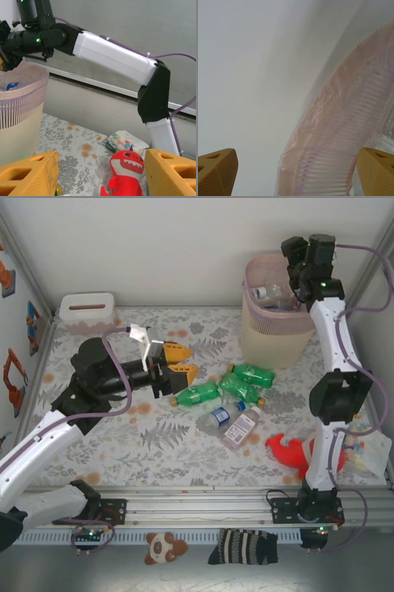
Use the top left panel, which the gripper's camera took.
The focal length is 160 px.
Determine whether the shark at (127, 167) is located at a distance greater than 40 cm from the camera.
Yes.
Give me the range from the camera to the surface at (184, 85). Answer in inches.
Around 27.8 in.
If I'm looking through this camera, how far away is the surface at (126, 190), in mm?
Roughly 463 mm.
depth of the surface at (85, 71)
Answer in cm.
Somewhere near 81.3 cm.
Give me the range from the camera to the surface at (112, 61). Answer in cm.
Somewhere near 34.3 cm.
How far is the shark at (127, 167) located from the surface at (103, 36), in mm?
roughly 394 mm
